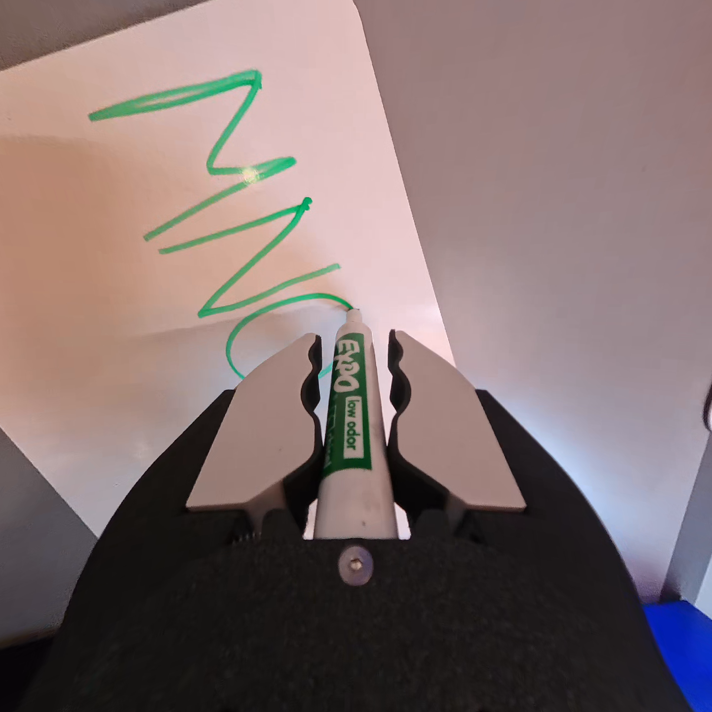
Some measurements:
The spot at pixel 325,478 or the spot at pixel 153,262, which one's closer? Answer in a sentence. Checking the spot at pixel 153,262 against the spot at pixel 325,478, the one with less depth is the spot at pixel 325,478.
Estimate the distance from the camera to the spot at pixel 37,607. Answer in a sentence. From the viewpoint of this photo, the spot at pixel 37,607 is 179 millimeters away.
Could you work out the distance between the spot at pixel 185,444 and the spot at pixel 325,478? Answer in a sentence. The vector from the spot at pixel 185,444 to the spot at pixel 325,478 has a length of 37 millimeters.
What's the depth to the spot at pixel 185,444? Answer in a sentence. From where the picture was taken, the spot at pixel 185,444 is about 76 millimeters away.
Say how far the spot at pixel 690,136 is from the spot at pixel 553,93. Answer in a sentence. In the real scene, the spot at pixel 690,136 and the spot at pixel 553,93 are separated by 90 millimeters, point to point.
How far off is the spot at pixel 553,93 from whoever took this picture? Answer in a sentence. From the viewpoint of this photo, the spot at pixel 553,93 is 149 millimeters away.
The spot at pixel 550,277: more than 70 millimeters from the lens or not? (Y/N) Y
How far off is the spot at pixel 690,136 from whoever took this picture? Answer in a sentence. The scene depth at the spot at pixel 690,136 is 167 millimeters.
